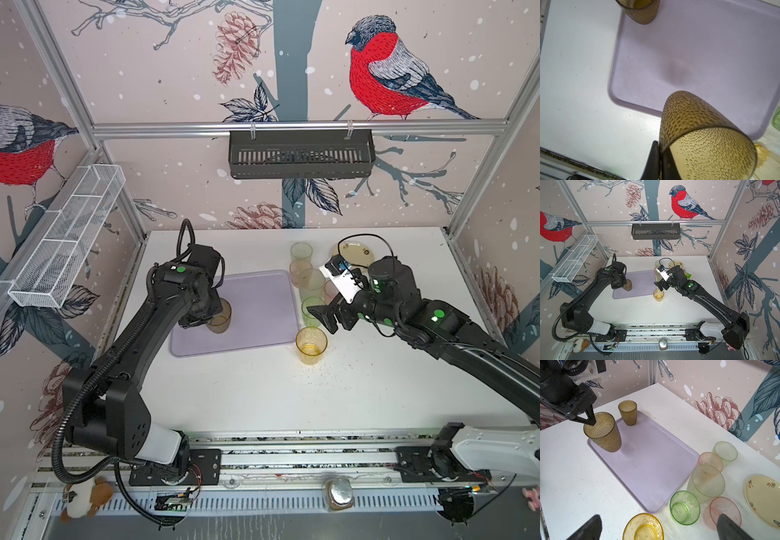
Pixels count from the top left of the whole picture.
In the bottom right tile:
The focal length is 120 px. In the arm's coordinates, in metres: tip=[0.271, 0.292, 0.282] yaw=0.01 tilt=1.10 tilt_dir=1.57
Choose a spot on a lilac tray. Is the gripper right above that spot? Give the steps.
Lilac tray: at (652, 462)
Going straight down, the gripper lands at: (655, 537)
Error right in the image ≈ -0.016 m
Error up in the image ≈ 0.214 m
Image right, in the arm's axes = (cos(yaw), sin(yaw)) = (cos(0.01), sin(0.01)) = (1.000, 0.010)
Image up, in the arm's axes = (-sin(yaw), cos(yaw)) = (-0.010, 1.000)
Move = error right × image right + error up × image up = -0.016 × (1.000, 0.010) + 0.214 × (-0.010, 1.000) = (-0.018, 0.214) m
Target = tip + move = (0.271, 0.292) + (-0.018, 0.214) = (0.253, 0.506) m
Length of the move = √((-0.018)² + 0.214²) = 0.215 m
Lined up (within 0.02 m)? 0.215 ≥ 0.02, so no
